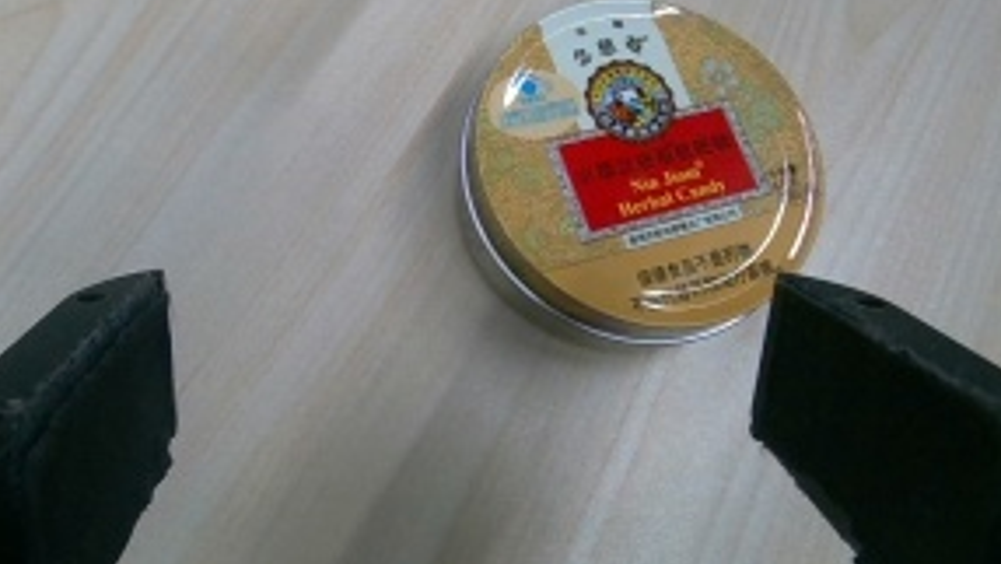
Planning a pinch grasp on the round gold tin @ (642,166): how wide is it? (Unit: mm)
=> Just about 70 mm.
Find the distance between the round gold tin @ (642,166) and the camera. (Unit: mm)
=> Looks like 145 mm.
